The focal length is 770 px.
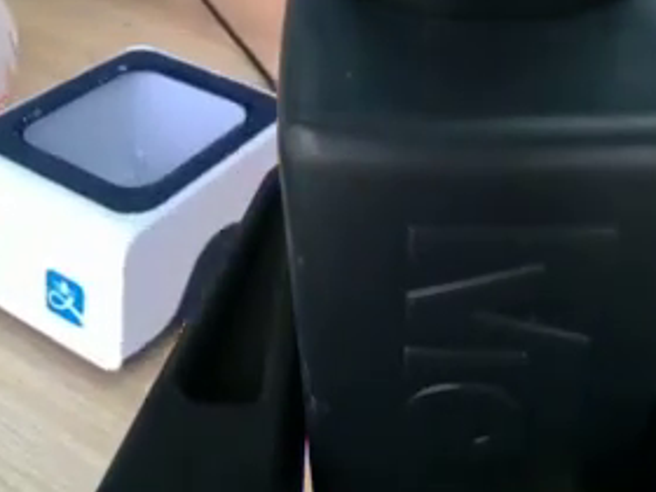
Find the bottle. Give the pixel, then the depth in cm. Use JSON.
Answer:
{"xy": [495, 181], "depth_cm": 5.4}

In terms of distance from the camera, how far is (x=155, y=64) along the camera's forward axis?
0.338m

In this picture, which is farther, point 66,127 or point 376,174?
point 66,127

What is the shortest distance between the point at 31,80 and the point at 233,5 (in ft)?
0.659

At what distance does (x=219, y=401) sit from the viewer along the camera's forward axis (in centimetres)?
8.4

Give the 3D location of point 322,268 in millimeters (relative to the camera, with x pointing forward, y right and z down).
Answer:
(62, 0, 2)

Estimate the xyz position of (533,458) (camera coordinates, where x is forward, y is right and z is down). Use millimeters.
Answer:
(79, 21, 22)

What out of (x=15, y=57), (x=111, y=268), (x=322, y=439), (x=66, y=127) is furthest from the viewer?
(x=15, y=57)

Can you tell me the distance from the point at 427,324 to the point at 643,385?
22mm

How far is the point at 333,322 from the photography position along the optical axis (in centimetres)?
6.6

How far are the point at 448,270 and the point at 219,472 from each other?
0.099ft

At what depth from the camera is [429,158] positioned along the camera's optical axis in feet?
0.176

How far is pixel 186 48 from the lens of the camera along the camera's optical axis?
532mm

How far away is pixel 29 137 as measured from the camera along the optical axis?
0.295m

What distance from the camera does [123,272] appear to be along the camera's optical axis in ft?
0.840

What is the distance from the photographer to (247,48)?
1.753 ft

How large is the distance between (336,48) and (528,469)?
0.049 meters

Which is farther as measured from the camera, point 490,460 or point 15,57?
point 15,57
